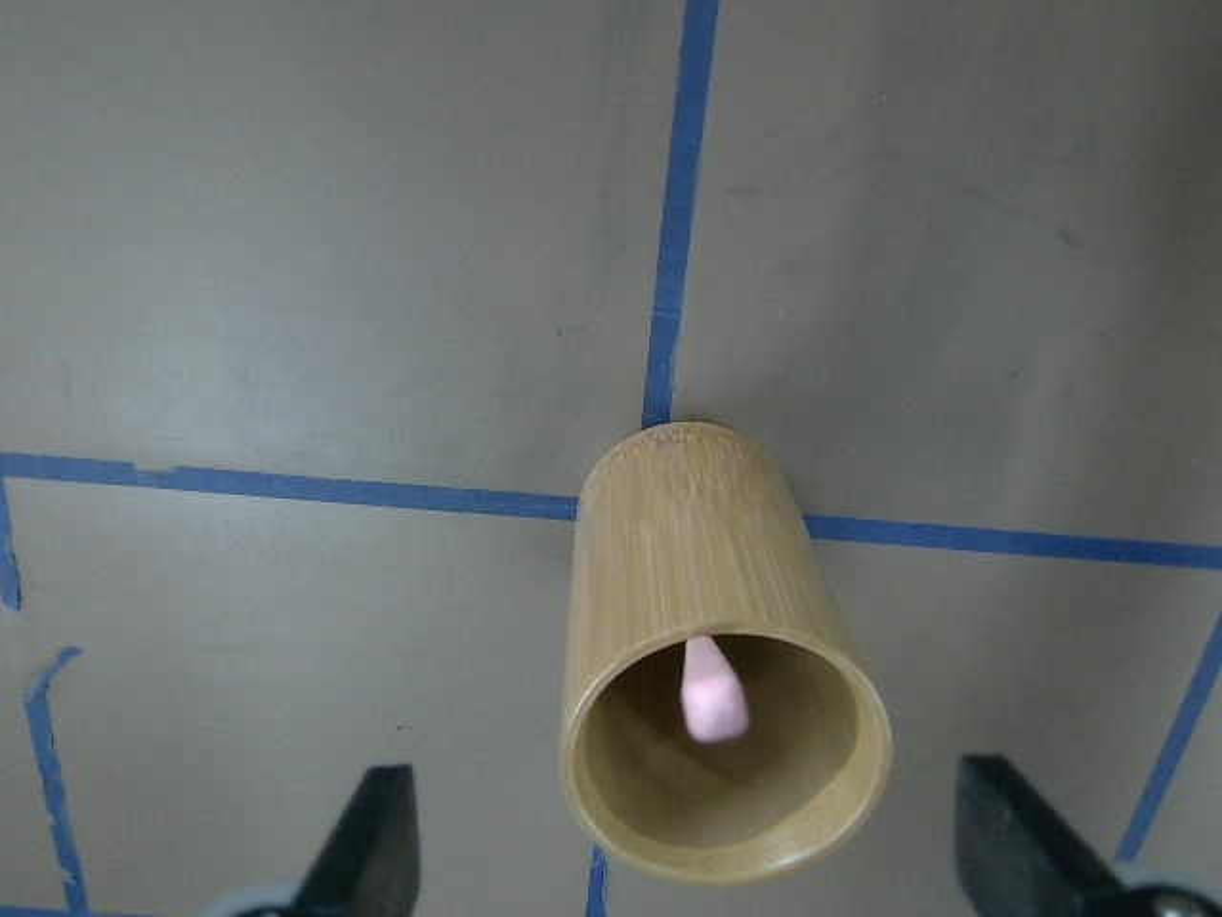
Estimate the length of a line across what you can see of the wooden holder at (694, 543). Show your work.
Physical span ≈ 14.2 cm
Edge pixels: (600, 463), (777, 873)
Span in pixels = √((777 - 600)² + (873 - 463)²) = 447 px
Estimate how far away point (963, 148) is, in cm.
27.9
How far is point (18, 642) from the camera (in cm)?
35.6
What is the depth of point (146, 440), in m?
0.320
